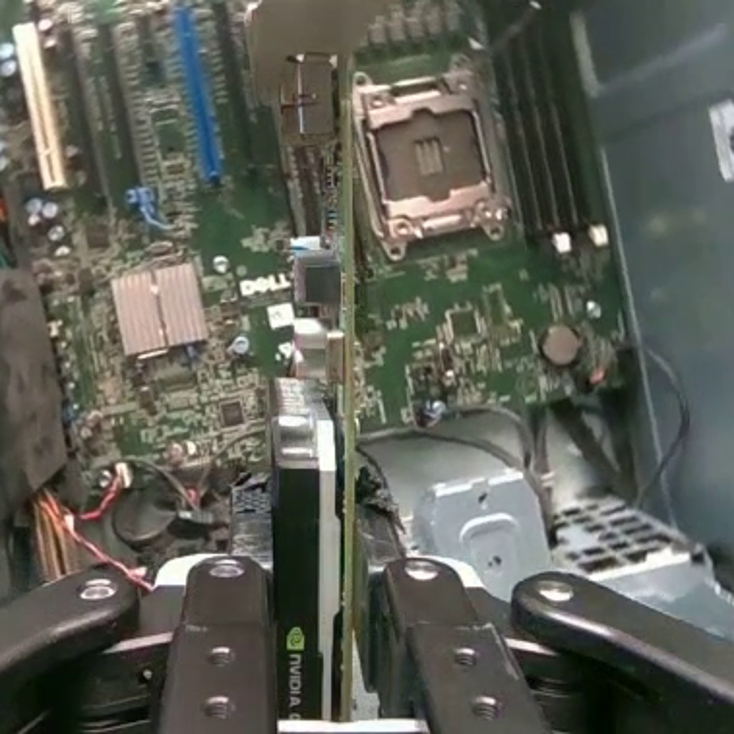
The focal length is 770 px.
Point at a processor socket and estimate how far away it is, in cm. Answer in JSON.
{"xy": [427, 136], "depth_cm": 40.8}
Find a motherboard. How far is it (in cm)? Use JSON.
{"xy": [161, 204], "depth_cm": 40.4}
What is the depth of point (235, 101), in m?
0.40
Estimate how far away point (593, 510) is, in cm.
41.1
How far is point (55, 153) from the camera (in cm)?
38.8
